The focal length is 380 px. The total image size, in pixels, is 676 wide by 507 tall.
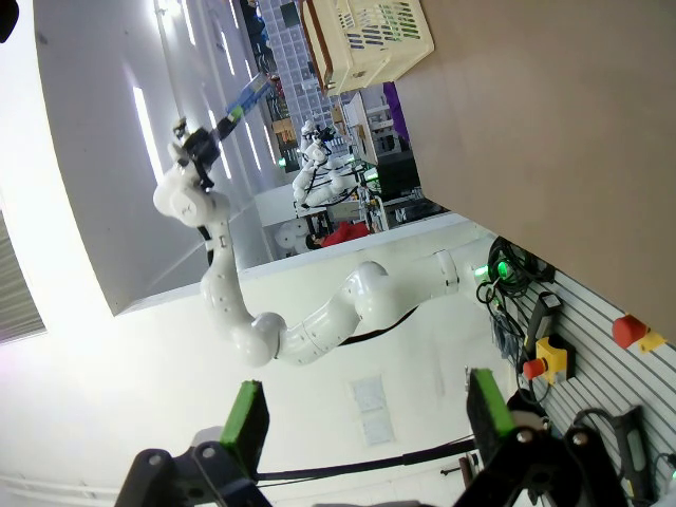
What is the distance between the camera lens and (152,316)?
1908mm

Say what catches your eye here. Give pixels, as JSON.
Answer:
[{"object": "blue can", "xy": [241, 101]}]

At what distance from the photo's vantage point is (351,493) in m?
2.08

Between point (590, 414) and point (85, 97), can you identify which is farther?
point (85, 97)

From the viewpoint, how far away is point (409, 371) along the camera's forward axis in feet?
6.53

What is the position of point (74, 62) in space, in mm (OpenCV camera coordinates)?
(-1719, -1293, 1799)

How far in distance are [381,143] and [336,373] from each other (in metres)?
2.08

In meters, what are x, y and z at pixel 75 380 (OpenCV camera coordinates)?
(-1.786, 0.809, 2.058)

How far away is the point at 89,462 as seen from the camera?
227.9 cm

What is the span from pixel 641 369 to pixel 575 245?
255 mm

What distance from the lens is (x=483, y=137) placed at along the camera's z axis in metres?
0.56

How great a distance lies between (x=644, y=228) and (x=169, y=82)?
3.93 m

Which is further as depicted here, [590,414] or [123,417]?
[123,417]

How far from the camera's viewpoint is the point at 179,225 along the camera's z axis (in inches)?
121.41

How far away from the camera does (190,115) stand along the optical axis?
140.64 inches

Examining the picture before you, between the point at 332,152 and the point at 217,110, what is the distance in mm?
1781

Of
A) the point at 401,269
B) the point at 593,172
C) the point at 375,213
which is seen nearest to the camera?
the point at 593,172

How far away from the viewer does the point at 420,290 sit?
893 millimetres
